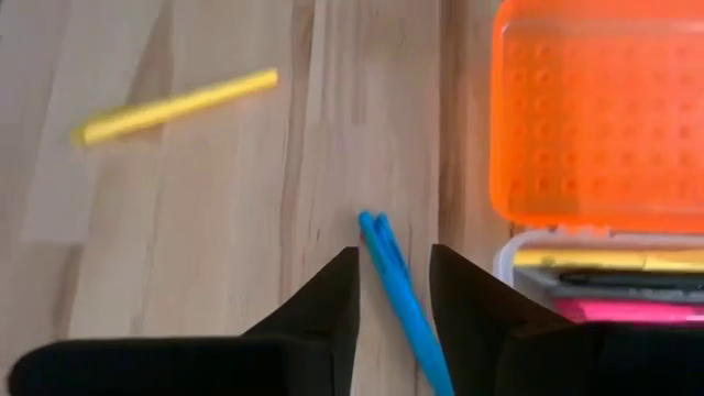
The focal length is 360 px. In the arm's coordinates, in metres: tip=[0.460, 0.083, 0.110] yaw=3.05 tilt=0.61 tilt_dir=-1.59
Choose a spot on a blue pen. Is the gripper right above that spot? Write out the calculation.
Blue pen: pixel (404, 297)
Spot straight below the gripper: (385, 273)
Gap right in the picture ≈ 0.010 m
Gap up in the picture ≈ -0.013 m
Picture right, in the arm's axes = (cos(yaw), sin(yaw)) = (cos(3.05), sin(3.05)) = (-0.996, 0.091)
Picture up, in the arm's axes = (-sin(yaw), cos(yaw)) = (-0.091, -0.996)
Move = gap right * picture right + gap up * picture up = 0.010 * (-0.996, 0.091) + (-0.013) * (-0.091, -0.996) = (-0.009, 0.014) m
Goal = tip + move = (0.460, 0.083) + (-0.009, 0.014) = (0.451, 0.097) m
Length of the move = sqrt((-0.009)^2 + 0.014^2) = 0.017 m
Lined up (within 0.02 m)? 0.017 < 0.02, so yes
